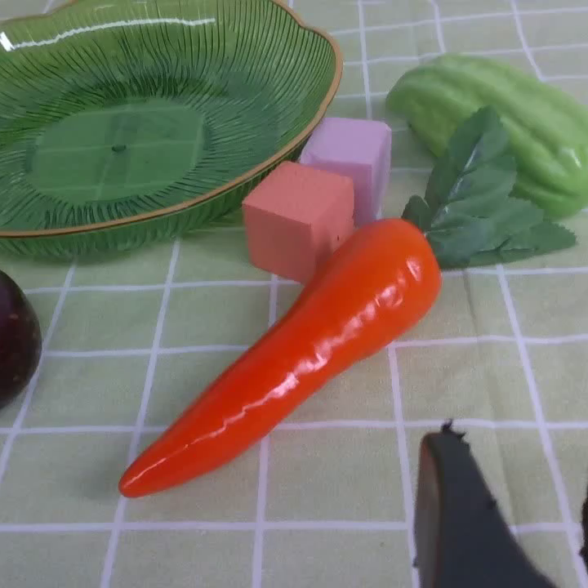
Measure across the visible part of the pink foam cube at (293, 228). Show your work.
True size ≈ 4.8 cm
Edge pixels: (281, 276), (311, 167)
Size in the image = √((311 - 281)² + (276 - 167)²) = 113 px
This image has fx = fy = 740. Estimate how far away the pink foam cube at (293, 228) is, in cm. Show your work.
Depth = focal length × true size / size in the image = 740 × 4.8 / 113 = 31.4 cm
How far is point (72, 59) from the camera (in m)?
0.471
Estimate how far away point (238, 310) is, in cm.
31.4
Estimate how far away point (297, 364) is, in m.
0.255
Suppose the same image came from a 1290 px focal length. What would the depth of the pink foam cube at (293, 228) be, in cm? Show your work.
Depth = focal length × true size / size in the image = 1290 × 4.8 / 113 = 54.8 cm
